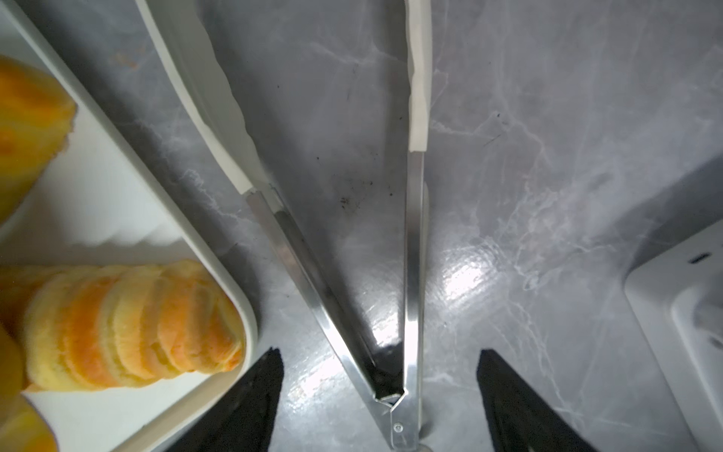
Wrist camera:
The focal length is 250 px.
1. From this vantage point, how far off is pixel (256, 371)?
It's about 3.2 in away.
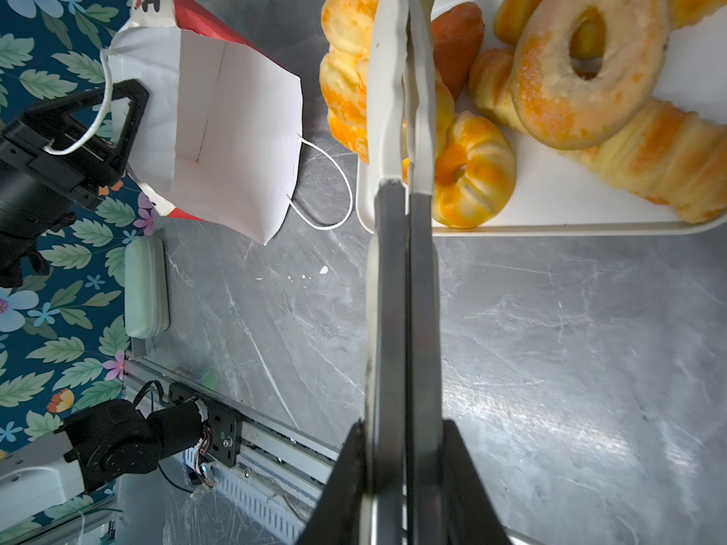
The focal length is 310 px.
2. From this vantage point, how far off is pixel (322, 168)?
It's about 15.4 in away.
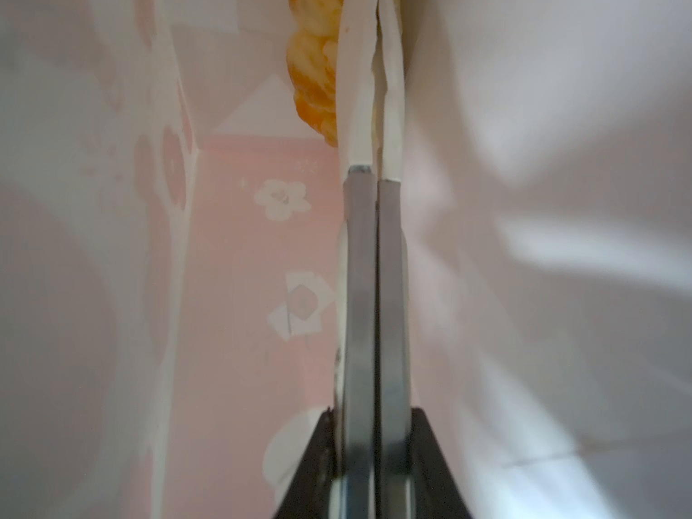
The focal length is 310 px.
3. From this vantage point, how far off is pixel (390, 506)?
It's about 2.5 in away.
